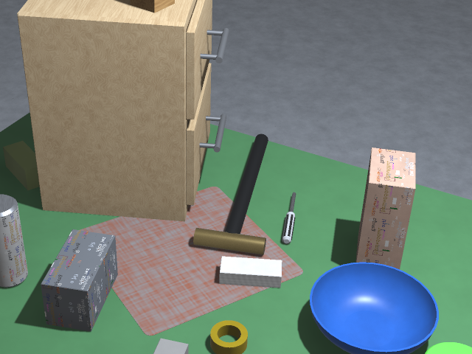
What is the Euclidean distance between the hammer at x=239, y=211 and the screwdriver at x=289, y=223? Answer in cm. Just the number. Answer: 8.3
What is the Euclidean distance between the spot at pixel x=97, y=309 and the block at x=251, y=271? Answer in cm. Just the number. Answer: 22.7
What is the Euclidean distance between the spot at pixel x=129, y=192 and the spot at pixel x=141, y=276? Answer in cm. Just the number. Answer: 15.6
